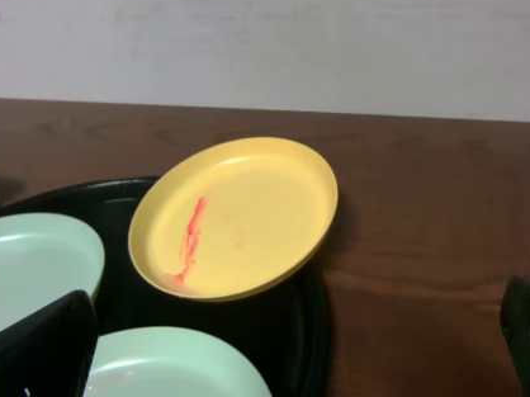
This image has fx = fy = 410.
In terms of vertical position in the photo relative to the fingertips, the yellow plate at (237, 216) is further up.
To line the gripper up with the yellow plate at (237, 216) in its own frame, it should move 4.5cm left and 12.1cm down.
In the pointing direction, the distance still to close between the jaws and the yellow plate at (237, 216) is 24.3cm.
